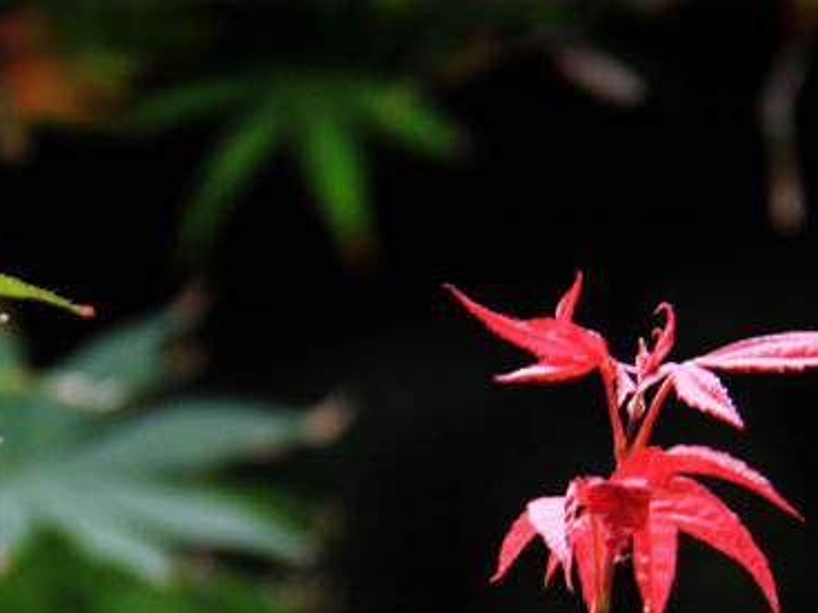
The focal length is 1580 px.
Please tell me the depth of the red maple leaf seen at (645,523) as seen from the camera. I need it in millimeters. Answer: 199
